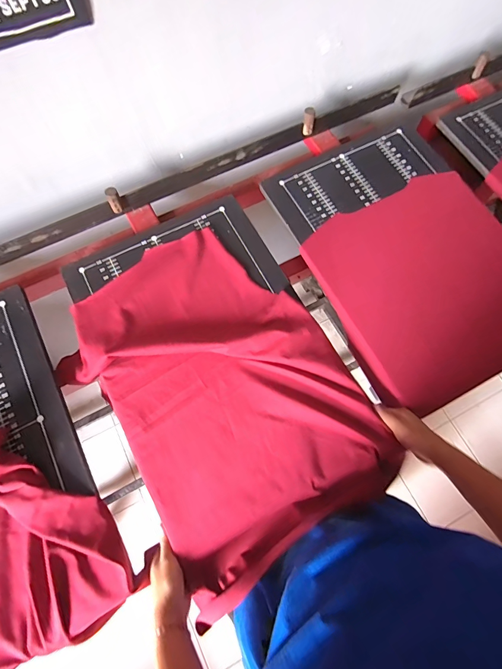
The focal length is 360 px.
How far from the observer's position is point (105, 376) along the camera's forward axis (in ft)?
2.183

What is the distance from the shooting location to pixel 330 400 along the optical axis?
64.2 cm

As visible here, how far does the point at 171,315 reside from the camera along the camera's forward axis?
0.701 m

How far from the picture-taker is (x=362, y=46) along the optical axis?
0.858 meters

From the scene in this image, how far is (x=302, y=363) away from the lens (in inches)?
25.91

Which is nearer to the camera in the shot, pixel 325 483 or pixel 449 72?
pixel 325 483

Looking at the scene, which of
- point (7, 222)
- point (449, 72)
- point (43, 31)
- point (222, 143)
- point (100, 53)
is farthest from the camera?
point (449, 72)

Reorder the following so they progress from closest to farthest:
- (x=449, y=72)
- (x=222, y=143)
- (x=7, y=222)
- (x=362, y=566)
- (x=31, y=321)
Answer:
(x=362, y=566), (x=31, y=321), (x=7, y=222), (x=222, y=143), (x=449, y=72)

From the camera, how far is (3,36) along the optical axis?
521mm

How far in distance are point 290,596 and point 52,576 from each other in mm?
382

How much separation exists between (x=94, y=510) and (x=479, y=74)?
1.340 meters

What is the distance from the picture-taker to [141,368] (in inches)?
26.25

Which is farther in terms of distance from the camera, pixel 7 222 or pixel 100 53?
pixel 7 222

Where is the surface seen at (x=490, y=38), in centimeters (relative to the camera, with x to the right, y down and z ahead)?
(71.2, -88.0, 106.5)

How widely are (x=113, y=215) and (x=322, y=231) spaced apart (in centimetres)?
45.8

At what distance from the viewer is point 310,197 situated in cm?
81.3

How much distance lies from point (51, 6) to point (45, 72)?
0.361 ft

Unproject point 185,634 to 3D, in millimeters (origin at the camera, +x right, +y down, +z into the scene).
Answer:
(-91, 416, 496)

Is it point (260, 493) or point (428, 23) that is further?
point (428, 23)

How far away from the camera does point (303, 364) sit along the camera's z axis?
658mm

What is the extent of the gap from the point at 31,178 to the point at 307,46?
657 millimetres

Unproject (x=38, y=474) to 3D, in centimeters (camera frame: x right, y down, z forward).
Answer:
(-35.1, 23.2, 59.2)

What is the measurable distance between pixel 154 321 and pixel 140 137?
1.385ft
